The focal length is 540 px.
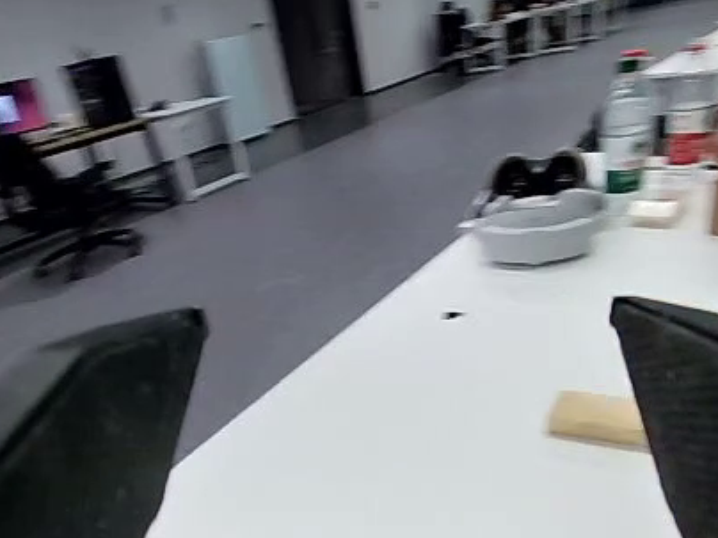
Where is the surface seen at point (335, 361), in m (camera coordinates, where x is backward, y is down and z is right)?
(-0.627, 0.109, -0.027)

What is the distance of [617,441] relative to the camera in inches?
17.02

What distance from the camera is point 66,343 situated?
72 mm

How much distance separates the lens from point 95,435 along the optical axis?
67mm

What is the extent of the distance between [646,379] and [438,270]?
2.326 feet

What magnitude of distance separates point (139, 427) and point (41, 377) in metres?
0.016

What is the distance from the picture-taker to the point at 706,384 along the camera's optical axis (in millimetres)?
67

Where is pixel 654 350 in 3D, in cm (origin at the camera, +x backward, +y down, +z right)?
(-8.1, 1.3, 4.6)

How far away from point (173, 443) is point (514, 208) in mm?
728

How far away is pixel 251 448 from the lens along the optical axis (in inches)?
20.55

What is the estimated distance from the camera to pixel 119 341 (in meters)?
0.072

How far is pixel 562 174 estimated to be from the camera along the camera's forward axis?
851 mm

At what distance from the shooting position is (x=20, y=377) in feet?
0.216

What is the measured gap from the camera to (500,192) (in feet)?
2.883

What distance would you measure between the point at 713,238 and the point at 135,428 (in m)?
0.828

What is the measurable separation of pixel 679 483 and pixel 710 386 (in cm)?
1.8

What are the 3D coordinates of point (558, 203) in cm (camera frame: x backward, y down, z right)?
(-75.1, -9.2, 28.2)
